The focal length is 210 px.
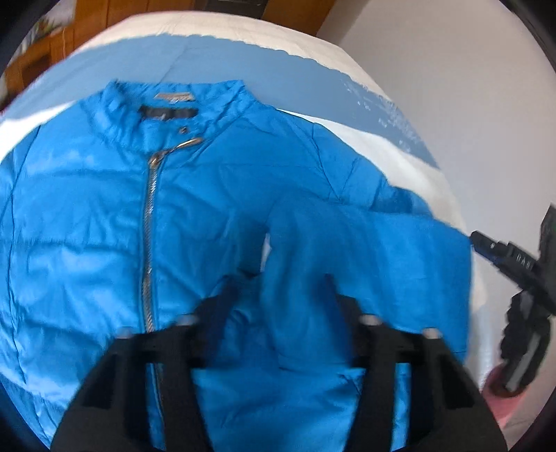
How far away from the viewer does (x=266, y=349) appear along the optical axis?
114mm

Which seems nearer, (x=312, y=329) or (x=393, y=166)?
(x=312, y=329)

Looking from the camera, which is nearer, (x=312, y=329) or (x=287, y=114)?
(x=312, y=329)

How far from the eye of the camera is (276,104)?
0.26 meters

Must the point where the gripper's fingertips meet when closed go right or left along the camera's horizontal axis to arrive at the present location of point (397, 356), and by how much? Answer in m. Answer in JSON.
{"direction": "right", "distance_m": 0.043}

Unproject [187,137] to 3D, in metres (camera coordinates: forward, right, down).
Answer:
(0.168, -0.083, -0.083)

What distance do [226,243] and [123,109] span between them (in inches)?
6.83

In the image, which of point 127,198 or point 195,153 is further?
point 195,153

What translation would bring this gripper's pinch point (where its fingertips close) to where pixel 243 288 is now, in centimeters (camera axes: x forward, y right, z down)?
(0.2, -2.3, 0.3)

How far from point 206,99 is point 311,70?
33.0cm

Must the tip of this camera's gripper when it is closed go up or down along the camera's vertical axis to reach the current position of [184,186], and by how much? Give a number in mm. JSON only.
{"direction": "up", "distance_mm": 68}

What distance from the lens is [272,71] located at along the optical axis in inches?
12.31

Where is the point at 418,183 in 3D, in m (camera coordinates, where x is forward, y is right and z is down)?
(0.326, 0.259, -0.086)

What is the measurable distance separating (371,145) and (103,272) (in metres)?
0.38

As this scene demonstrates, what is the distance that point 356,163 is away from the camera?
0.22 m

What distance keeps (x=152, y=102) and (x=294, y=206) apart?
0.638 ft

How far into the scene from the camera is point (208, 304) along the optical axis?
8.9 cm

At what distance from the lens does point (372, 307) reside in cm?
14.9

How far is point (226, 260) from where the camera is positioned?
0.469 ft

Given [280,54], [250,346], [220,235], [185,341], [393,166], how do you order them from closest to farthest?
[185,341], [250,346], [220,235], [393,166], [280,54]

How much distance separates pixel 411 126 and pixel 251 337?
671 mm

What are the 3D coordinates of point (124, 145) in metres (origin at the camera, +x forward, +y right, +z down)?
(0.140, -0.136, -0.074)

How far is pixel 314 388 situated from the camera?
0.11 metres

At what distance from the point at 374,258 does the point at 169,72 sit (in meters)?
0.36

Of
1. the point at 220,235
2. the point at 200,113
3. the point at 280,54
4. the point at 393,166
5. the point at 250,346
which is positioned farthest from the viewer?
the point at 280,54

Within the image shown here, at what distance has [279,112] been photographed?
21.3 cm

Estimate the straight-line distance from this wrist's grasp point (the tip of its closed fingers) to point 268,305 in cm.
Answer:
1.5
